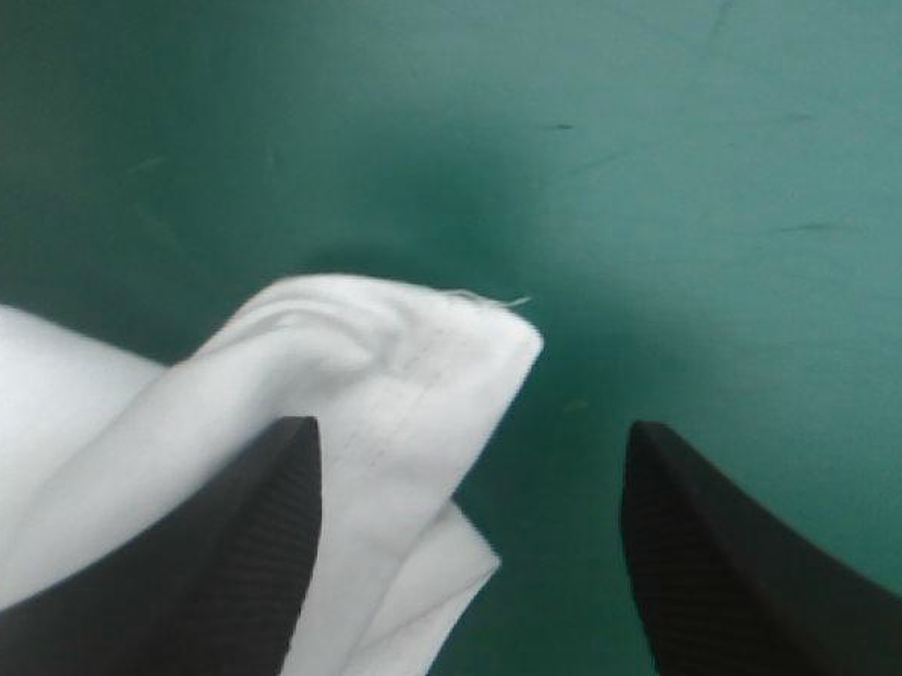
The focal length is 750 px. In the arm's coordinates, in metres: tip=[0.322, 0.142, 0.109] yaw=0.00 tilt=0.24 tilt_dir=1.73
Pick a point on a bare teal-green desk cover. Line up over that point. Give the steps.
Bare teal-green desk cover: pixel (681, 145)
Going straight down, the gripper lands at: (474, 444)
Error right in the image ≈ 0.037 m
Error up in the image ≈ 0.055 m
Image right, in the arm's axes = (cos(yaw), sin(yaw)) = (cos(0.00), sin(0.00)) = (1.000, 0.000)
Image up, in the arm's axes = (-sin(yaw), cos(yaw)) = (0.000, 1.000)
Move = error right · image right + error up · image up = 0.037 · (1.000, 0.000) + 0.055 · (0.000, 1.000) = (0.037, 0.055) m
New position = tip + move = (0.322, 0.142) + (0.037, 0.055) = (0.359, 0.197) m
Length of the move = √(0.037² + 0.055²) = 0.066 m
Lined up to begin with (within 0.02 m)? 0.066 ≥ 0.02, so no
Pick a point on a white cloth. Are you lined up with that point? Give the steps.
White cloth: pixel (391, 568)
Going straight down, the gripper lands at: (474, 444)
Error right in the image ≈ -0.015 m
Error up in the image ≈ -0.023 m
Image right, in the arm's axes = (cos(yaw), sin(yaw)) = (cos(0.00), sin(0.00)) = (1.000, 0.000)
Image up, in the arm's axes = (-sin(yaw), cos(yaw)) = (0.000, 1.000)
Move = error right · image right + error up · image up = -0.015 · (1.000, 0.000) + (-0.023) · (0.000, 1.000) = (-0.015, -0.023) m
New position = tip + move = (0.322, 0.142) + (-0.015, -0.023) = (0.307, 0.119) m
Length of the move = √((-0.015)² + (-0.023)²) = 0.027 m
Lined up (within 0.02 m)? 0.027 ≥ 0.02, so no
